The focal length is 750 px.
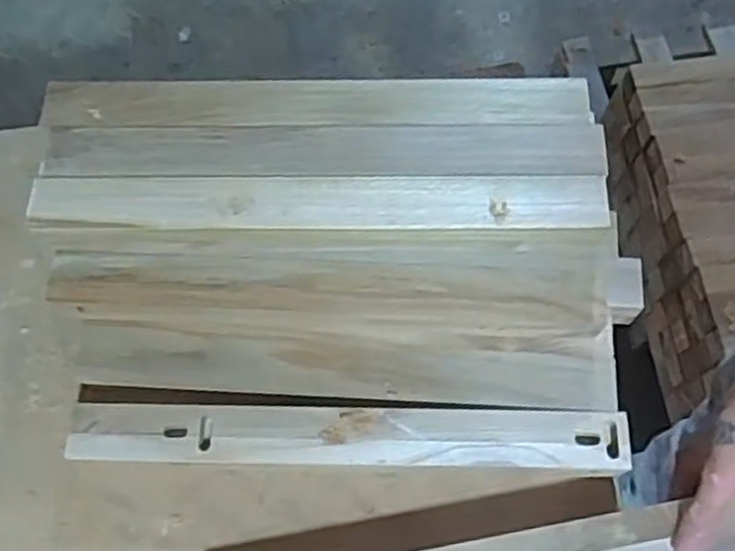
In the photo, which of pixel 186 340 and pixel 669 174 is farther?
pixel 669 174

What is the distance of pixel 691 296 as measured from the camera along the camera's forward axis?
1.083 m

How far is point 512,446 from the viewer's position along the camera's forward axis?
0.600m

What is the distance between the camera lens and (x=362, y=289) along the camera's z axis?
1.989 feet

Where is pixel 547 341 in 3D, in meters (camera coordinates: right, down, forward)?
(0.150, 0.055, 0.628)

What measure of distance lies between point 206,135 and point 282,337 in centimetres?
18.0

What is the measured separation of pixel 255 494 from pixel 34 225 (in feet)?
0.930

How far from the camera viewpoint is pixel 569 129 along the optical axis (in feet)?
1.973

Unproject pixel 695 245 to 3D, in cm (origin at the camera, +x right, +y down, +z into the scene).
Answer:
(46.9, -4.3, 107.5)

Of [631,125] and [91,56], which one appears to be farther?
[91,56]

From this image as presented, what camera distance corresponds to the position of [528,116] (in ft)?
1.986

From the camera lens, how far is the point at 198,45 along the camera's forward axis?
1713mm

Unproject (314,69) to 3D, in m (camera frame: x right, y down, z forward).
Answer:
(-0.114, -0.447, 1.633)

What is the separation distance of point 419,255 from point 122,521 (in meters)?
0.332

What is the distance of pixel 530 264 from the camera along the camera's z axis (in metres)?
0.606

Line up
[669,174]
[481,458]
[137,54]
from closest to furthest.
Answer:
[481,458] → [669,174] → [137,54]

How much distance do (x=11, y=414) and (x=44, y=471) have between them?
6.4 cm

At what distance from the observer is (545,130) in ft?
1.975

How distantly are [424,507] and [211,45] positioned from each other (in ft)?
4.477

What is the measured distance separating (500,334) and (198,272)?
255 mm

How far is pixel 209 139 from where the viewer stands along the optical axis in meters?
0.619

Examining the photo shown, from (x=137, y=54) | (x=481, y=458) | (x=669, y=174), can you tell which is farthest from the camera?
(x=137, y=54)

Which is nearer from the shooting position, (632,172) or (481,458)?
(481,458)
